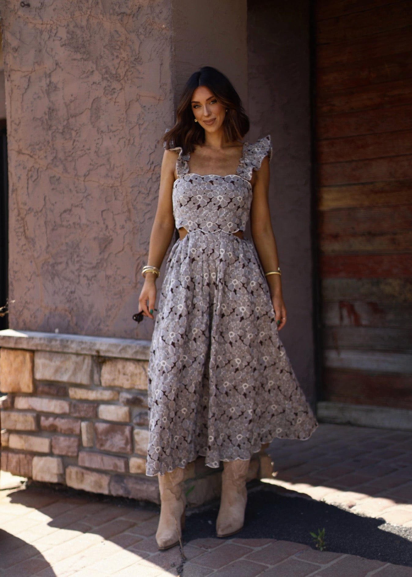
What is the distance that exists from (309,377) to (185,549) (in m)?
2.35

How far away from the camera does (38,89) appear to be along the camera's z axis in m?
3.85

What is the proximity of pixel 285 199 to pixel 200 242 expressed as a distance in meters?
2.19

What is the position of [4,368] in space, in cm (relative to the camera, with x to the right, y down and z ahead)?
(-113, 45, 398)

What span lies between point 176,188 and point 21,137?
1270 millimetres

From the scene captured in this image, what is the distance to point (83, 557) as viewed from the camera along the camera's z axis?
2910 mm

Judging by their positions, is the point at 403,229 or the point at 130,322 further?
the point at 403,229

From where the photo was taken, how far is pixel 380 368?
16.0ft

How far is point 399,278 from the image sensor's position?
4781 mm

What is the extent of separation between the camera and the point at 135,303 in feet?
11.6

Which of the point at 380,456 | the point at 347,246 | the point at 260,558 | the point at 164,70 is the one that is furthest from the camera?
the point at 347,246

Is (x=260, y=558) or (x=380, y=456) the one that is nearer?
(x=260, y=558)

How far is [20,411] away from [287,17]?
326cm

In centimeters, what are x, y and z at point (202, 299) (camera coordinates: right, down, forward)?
(-1, 5, 303)

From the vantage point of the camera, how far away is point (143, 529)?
318 centimetres

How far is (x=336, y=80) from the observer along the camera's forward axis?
16.2 feet

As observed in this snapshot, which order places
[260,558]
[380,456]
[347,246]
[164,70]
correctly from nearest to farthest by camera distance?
[260,558]
[164,70]
[380,456]
[347,246]

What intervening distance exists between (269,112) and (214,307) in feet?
8.49

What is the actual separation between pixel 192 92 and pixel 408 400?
2.73 metres

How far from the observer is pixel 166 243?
10.5 feet

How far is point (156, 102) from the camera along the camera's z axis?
339cm

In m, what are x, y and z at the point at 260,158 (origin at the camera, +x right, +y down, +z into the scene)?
(0.25, -0.59, 3.19)

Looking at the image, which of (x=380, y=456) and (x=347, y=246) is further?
(x=347, y=246)
